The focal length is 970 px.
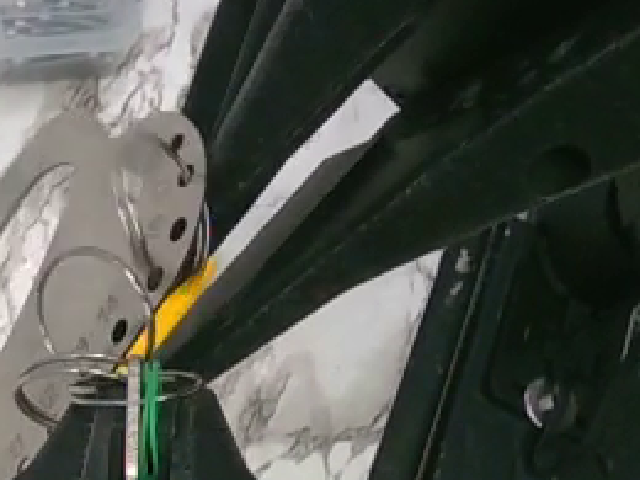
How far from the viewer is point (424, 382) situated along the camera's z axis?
498 millimetres

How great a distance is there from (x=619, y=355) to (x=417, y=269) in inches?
4.73

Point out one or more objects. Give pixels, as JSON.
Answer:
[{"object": "keyring", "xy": [129, 225]}]

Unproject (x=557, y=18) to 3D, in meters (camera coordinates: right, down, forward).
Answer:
(0.034, -0.032, 0.147)

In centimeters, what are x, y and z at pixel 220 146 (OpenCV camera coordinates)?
(-1.6, -1.5, 15.1)

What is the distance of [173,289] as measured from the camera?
153 millimetres

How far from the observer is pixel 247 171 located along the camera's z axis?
0.15 m

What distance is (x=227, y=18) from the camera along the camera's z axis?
19.1cm

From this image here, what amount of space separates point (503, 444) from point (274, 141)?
0.39m

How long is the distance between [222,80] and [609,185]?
35.2 cm

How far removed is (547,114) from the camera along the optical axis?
13.9 centimetres

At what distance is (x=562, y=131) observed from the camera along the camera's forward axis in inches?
5.50

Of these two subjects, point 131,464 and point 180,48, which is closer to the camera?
point 131,464

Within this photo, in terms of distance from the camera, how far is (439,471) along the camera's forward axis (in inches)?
19.02

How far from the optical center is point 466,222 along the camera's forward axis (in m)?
0.15

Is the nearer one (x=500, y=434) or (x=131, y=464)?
(x=131, y=464)

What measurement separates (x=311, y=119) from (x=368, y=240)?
0.02m

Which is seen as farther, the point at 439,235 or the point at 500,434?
the point at 500,434
